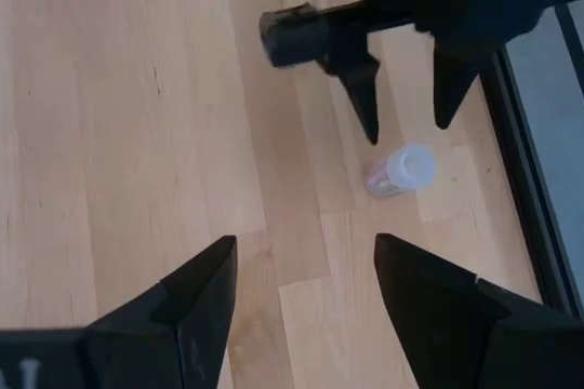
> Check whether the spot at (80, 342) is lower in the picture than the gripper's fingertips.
Yes.
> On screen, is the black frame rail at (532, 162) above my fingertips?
Yes.
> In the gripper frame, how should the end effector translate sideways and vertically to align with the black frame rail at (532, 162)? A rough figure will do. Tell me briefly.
It's 23 centimetres right and 3 centimetres down.
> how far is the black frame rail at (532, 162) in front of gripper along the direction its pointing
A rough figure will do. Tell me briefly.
22 centimetres forward.
